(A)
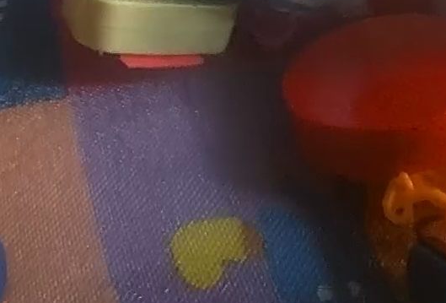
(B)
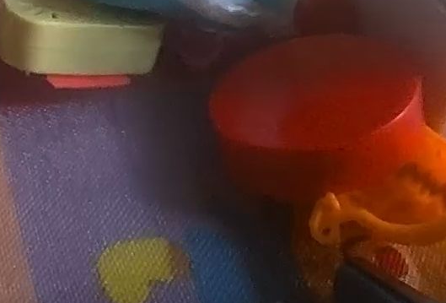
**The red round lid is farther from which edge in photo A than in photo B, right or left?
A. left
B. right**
A.

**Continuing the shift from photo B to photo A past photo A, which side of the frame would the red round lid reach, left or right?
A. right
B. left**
A.

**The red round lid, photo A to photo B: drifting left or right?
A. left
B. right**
A.

